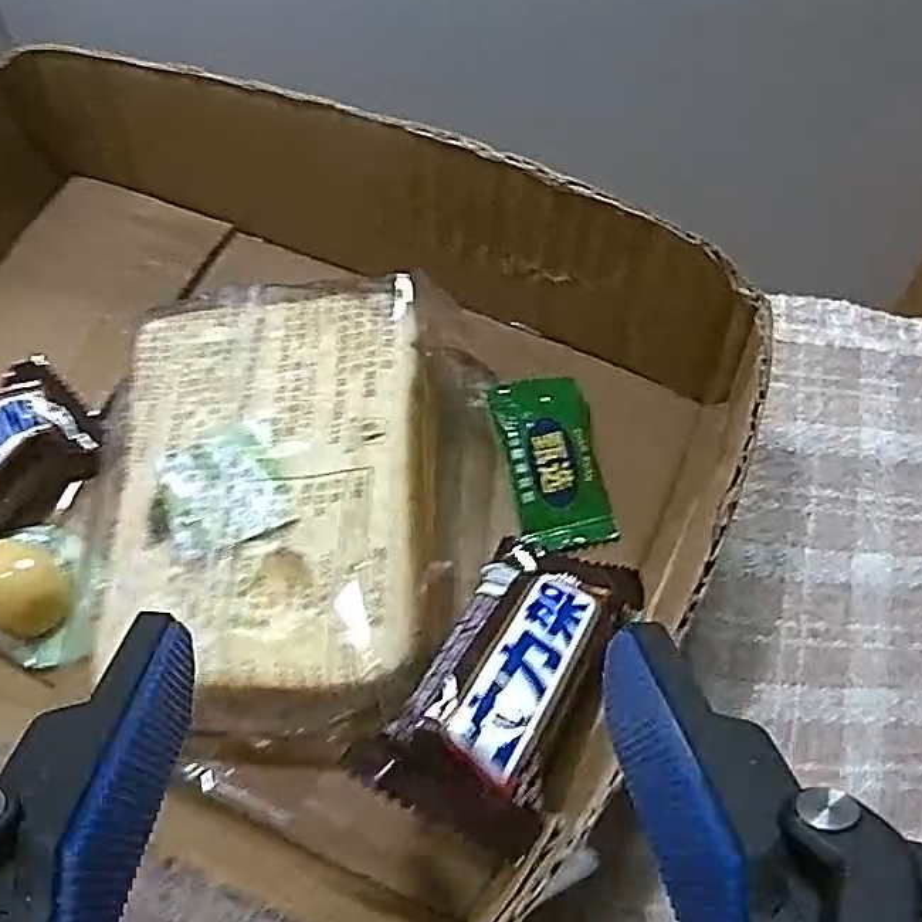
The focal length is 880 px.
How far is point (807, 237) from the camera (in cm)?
78.3
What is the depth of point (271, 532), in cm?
19.5
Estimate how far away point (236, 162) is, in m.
0.253
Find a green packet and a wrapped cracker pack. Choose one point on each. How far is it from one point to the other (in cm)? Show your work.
Green packet: pixel (551, 468), depth: about 22.2 cm
Wrapped cracker pack: pixel (288, 482), depth: about 19.9 cm
Offset in the image plane: about 6.5 cm
Depth offset = 22.2 - 19.9 = 2.3 cm
Distance = sqrt(offset in the image plane^2 + depth offset^2) = sqrt(6.5^2 + 2.3^2) = 6.9 cm
